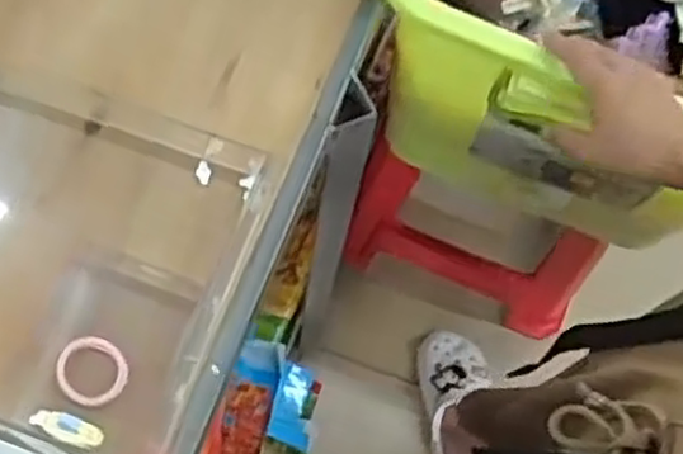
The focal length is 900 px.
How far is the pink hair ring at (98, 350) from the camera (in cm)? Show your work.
Edge pixels: (53, 372), (130, 372)
Real size ≈ 5.3 cm
Size in pixels = 130 - 53 = 77 px
Distance = focal length × real size / size in pixels = 900 × 5.3 / 77 = 61.9 cm
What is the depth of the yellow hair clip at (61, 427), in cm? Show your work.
Edge pixels: (30, 415), (103, 442)
Real size ≈ 5.3 cm
Size in pixels = √((103 - 30)² + (442 - 415)²) = 78 px
Distance = focal length × real size / size in pixels = 900 × 5.3 / 78 = 61.2 cm
